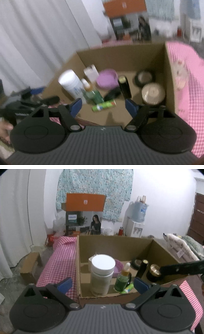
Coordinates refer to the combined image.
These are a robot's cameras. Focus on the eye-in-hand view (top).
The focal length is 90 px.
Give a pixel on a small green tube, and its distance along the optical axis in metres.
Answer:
[104,105], 0.255 metres

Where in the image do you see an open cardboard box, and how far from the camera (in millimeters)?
(127, 59), 294 millimeters

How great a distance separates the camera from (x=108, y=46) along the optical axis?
29.1cm

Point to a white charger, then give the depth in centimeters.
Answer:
(91, 73), 34.6 centimeters

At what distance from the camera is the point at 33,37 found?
2.799 feet

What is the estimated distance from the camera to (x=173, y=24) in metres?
1.114

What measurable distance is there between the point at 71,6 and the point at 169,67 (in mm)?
1604

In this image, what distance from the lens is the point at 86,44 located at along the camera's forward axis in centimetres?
158.6

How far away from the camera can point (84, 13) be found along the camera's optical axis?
3.758 ft

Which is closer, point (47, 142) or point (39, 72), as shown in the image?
point (47, 142)

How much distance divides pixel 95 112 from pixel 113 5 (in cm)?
103.5

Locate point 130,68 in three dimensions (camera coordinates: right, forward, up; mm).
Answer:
(90, 317, 35)

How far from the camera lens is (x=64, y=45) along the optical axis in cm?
124.1

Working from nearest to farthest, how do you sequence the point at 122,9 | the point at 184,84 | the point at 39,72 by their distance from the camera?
1. the point at 184,84
2. the point at 122,9
3. the point at 39,72

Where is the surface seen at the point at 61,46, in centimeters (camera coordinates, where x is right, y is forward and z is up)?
(-60.5, 120.7, 46.5)

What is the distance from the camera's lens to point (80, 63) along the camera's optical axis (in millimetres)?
358

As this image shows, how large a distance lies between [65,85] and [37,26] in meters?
1.182

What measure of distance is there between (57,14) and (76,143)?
154.3cm

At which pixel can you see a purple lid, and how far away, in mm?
[107,78], 328 mm

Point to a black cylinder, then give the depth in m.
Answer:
[125, 87], 0.218 m

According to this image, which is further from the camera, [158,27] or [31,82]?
[158,27]

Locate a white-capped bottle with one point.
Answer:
(72,84)

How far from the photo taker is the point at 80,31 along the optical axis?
143.6cm
